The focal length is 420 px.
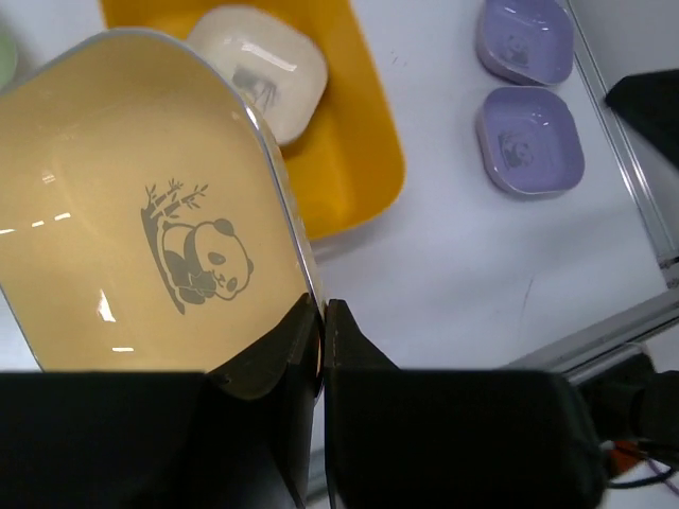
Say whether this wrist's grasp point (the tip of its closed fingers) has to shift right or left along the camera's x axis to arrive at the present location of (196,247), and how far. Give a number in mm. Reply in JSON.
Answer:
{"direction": "left", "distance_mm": 54}

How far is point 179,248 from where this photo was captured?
178mm

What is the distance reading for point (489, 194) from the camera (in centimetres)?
52.6

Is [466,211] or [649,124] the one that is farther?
[466,211]

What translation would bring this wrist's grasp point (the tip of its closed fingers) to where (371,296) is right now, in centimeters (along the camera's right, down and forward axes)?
(4.1, 2.5, 30.6)

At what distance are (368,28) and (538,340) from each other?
0.443 meters

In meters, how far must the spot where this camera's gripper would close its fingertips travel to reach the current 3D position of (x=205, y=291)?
0.059

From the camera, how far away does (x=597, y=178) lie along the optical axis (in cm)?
58.3

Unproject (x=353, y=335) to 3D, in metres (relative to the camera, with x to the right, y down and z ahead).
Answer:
(0.004, 0.019, 0.103)

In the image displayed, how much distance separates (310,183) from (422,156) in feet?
0.491

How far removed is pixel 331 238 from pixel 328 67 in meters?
0.184

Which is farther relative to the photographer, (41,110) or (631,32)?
(631,32)

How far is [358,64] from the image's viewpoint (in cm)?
39.5

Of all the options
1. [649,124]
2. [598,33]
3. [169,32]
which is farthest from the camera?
[598,33]

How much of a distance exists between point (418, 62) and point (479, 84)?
9.0 cm

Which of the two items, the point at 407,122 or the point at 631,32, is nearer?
the point at 407,122

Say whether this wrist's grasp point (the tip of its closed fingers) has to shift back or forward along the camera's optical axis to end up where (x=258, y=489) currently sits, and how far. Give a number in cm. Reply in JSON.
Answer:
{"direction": "back", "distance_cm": 8.8}

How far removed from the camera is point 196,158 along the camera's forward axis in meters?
0.169

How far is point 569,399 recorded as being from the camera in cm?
3.4

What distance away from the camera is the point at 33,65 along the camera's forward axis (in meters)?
0.401

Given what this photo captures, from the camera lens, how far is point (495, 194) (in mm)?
528

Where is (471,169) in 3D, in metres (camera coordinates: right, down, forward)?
(0.167, -0.113, 0.526)

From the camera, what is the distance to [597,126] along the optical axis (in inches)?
23.78

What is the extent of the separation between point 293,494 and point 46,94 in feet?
0.585

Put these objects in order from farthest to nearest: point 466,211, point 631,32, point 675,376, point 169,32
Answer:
point 631,32 > point 466,211 > point 169,32 > point 675,376

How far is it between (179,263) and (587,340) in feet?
1.732

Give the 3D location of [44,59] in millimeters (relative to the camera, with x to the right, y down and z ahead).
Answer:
(-291, -196, 406)
